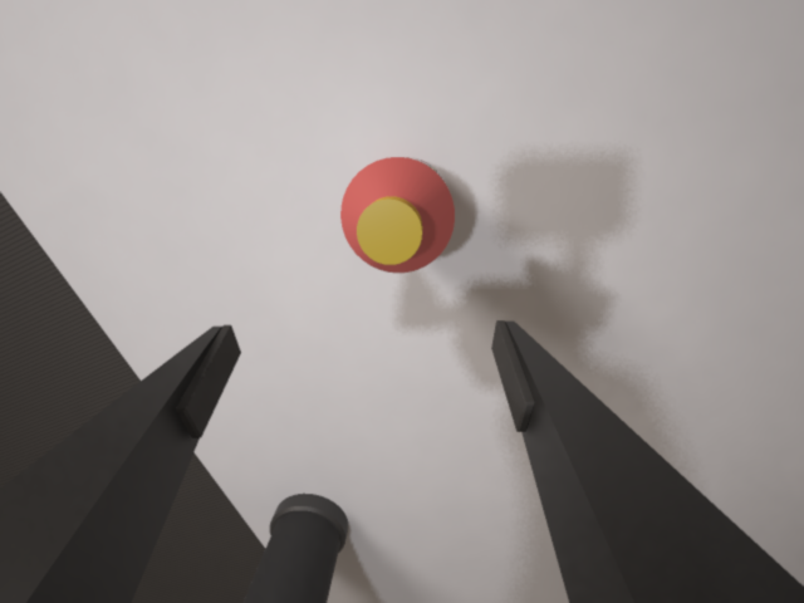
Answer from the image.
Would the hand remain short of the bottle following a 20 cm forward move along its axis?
No
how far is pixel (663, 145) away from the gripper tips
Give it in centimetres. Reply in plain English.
About 29.7 cm from pixel (663, 145).
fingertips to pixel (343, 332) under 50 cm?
Yes
